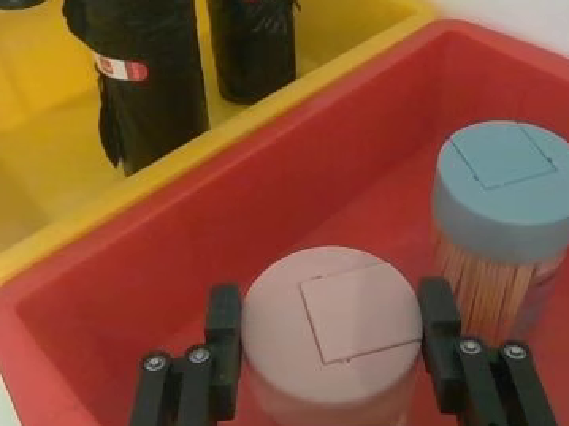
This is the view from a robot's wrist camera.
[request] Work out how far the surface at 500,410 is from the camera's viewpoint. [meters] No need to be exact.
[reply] Approx. 0.14 m.
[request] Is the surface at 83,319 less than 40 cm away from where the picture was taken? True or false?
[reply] True.
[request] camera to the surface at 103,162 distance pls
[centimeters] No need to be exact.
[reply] Approx. 32 cm.
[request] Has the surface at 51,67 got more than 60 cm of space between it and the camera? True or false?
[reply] False.
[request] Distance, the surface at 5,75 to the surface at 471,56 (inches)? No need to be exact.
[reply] Approx. 9 in.
